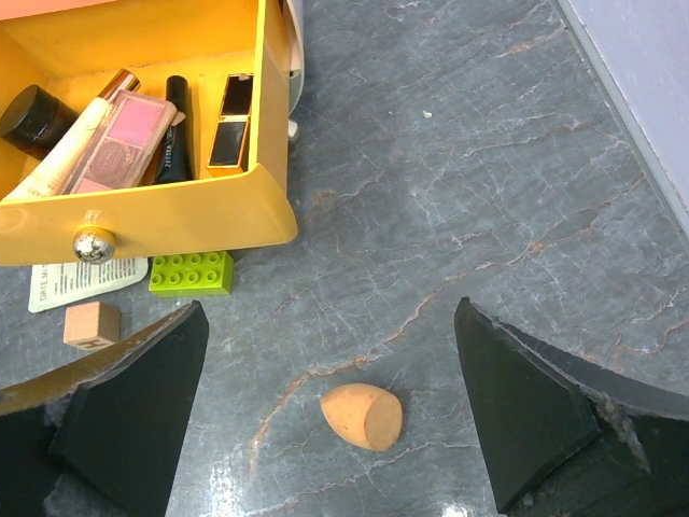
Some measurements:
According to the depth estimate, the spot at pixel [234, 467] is 33cm from the camera.
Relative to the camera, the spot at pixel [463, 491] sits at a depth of 30cm.
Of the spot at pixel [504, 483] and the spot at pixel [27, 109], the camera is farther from the spot at pixel [27, 109].
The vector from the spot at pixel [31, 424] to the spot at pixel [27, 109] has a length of 33cm.
